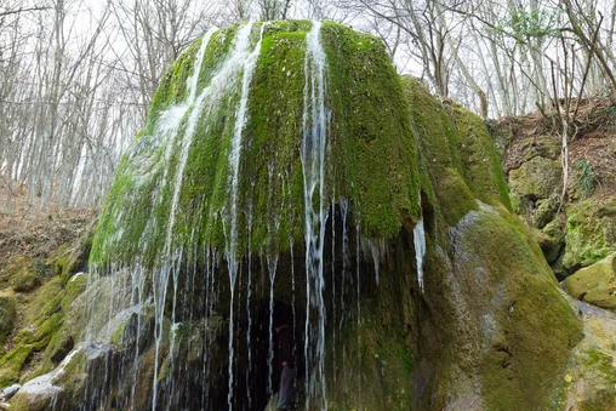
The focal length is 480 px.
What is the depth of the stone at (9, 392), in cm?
826.6
